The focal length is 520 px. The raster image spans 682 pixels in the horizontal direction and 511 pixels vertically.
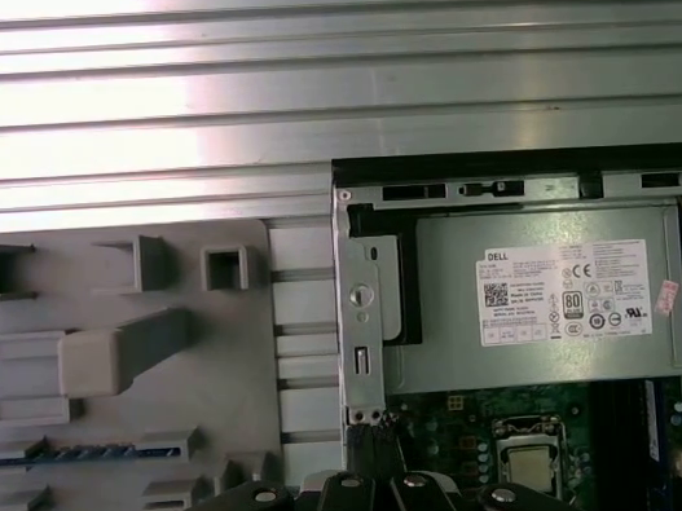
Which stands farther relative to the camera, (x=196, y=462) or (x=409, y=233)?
(x=196, y=462)

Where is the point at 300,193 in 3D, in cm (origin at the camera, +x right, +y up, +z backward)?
(-3.0, 4.6, -38.2)

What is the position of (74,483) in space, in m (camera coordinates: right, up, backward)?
(-0.192, -0.164, -0.368)

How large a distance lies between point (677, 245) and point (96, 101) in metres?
0.384

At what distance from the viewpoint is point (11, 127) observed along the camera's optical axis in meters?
0.379

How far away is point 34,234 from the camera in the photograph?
0.374 m

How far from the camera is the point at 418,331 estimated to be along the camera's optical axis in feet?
0.702

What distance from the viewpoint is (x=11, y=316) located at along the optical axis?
14.55 inches

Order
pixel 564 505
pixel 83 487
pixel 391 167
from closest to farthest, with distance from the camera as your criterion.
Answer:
pixel 564 505
pixel 391 167
pixel 83 487

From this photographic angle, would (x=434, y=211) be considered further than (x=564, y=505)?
Yes

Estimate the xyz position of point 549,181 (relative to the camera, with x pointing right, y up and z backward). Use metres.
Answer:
(0.088, 0.031, -0.216)

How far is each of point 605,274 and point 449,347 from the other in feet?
0.250

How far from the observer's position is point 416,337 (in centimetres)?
21.4

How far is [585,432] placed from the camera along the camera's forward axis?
36.6 centimetres

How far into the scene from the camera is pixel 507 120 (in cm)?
38.7

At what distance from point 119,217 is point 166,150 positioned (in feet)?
0.200

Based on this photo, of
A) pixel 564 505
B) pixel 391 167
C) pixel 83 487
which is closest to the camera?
pixel 564 505

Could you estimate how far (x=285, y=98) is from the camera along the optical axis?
0.383 meters

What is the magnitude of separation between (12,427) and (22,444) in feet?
0.056

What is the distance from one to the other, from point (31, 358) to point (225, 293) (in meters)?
0.147

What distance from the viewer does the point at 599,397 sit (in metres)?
0.366

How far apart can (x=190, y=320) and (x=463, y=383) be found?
0.725 feet
